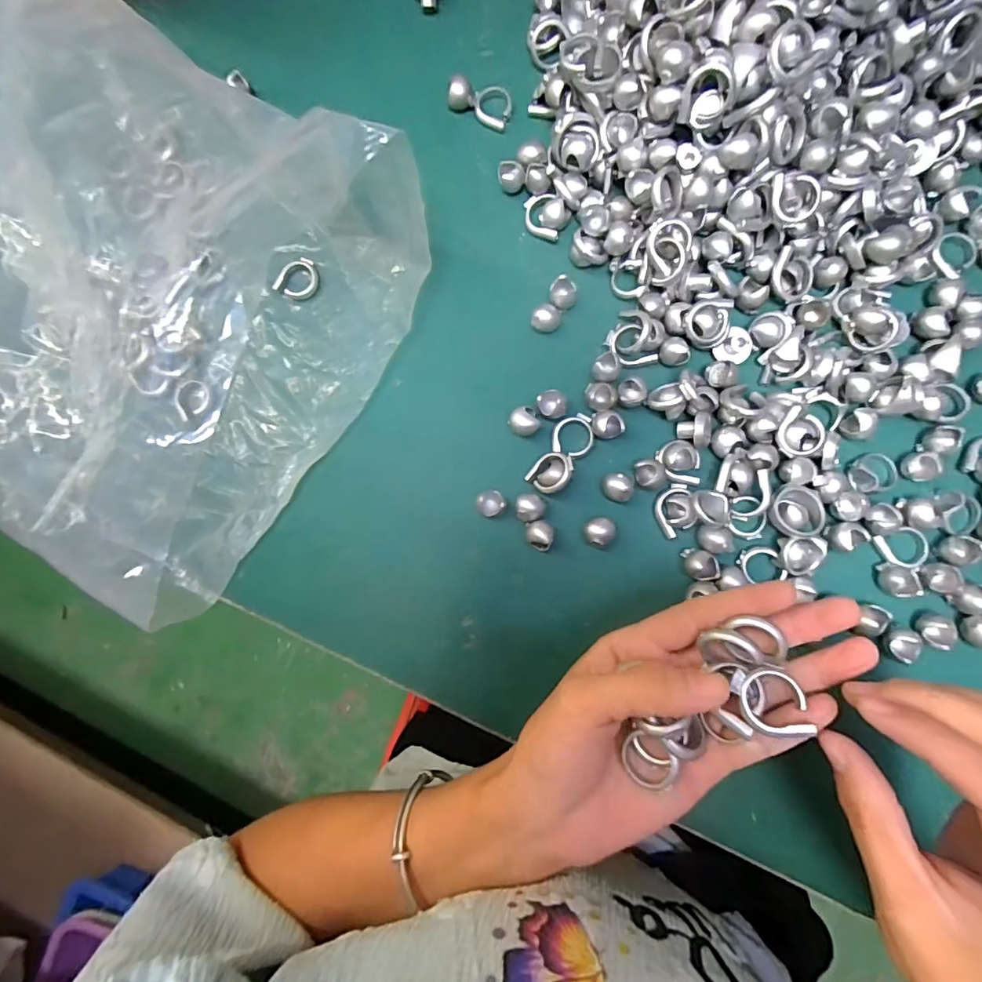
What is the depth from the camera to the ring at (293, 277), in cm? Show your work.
Edges: (272, 284), (320, 284)
Physical size parallel to the image plane ~ 2.9 cm
Apparent size = 320 - 272 = 48 px
Focal length ~ 500 px
Depth = focal length * physical size / apparent size = 500 * 2.9 / 48 = 30.2 cm
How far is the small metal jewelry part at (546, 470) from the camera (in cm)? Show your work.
Edges: (567, 454), (537, 490)
Physical size parallel to the image plane ~ 2.6 cm
Apparent size = sqrt((567 - 537)**2 + (490 - 454)**2) = 47 px
Depth = focal length * physical size / apparent size = 500 * 2.6 / 47 = 27.7 cm
